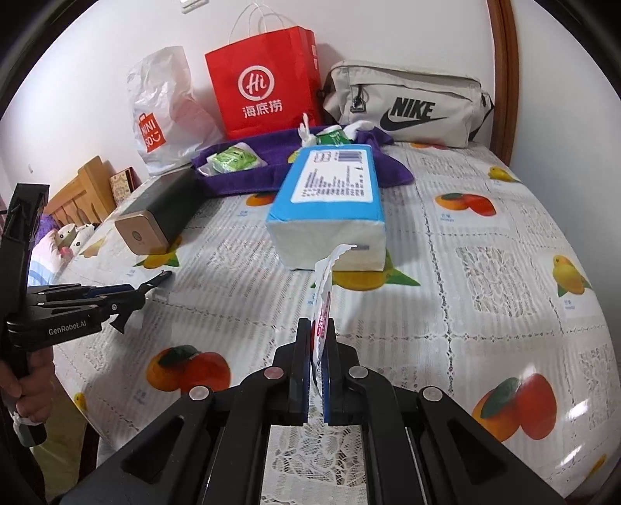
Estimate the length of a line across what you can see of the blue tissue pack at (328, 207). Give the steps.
Actual size ≈ 8.6 cm
Edges: (271, 207), (381, 207)
Size in the image = 381 - 271 = 110 px
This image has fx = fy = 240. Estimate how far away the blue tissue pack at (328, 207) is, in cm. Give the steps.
Depth = focal length · actual size / size in the image = 240 · 8.6 / 110 = 18.8 cm
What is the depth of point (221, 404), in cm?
6.4
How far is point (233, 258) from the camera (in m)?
0.234
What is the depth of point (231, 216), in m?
0.295
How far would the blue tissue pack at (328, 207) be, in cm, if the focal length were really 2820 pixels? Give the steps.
Depth = focal length · actual size / size in the image = 2820 · 8.6 / 110 = 220.5 cm
